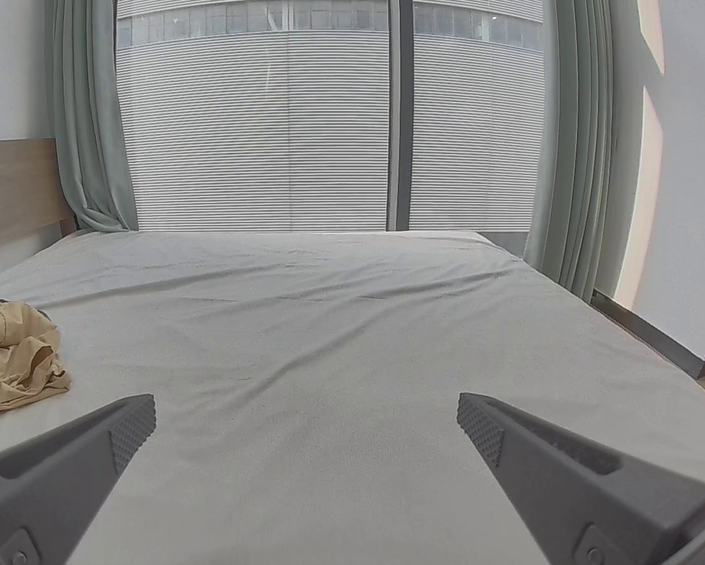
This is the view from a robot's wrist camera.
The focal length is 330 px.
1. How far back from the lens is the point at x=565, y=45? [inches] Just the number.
46.0
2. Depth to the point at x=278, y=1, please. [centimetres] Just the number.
116.2
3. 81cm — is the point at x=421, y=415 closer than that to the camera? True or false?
True.
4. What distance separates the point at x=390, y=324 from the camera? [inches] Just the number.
29.4
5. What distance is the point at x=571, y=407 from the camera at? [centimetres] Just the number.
49.3
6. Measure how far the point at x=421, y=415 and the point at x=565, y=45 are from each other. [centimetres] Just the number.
171.0
